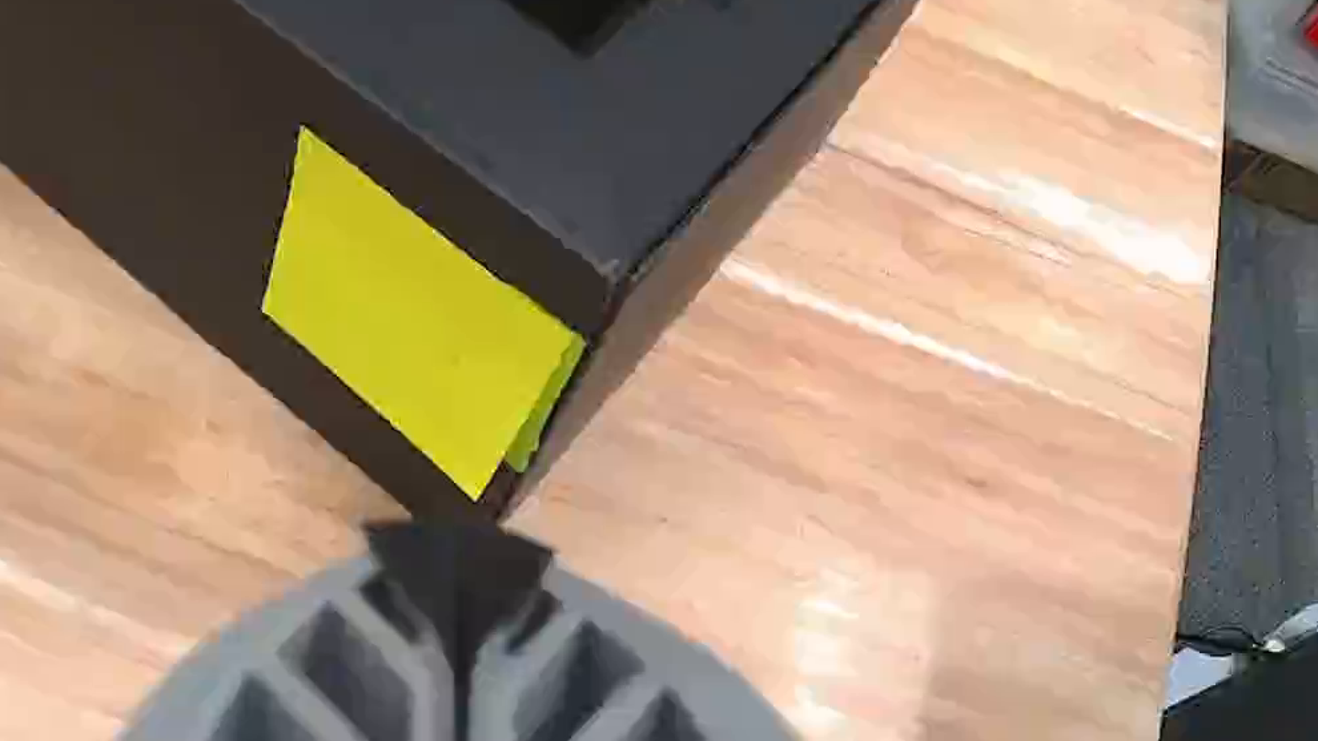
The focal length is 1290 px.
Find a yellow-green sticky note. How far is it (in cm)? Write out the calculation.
Position in the image: (414, 335)
Opposite edges: (279, 230), (540, 428)
Span in the image = sqrt((540 - 279)^2 + (428 - 230)^2) = 328 px
True span ≈ 8.3 cm
Depth = focal length * true span / span in the image = 1290 * 8.3 / 328 = 32.6 cm
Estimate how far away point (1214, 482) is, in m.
1.387
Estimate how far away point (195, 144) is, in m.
0.334
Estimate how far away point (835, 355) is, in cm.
44.5
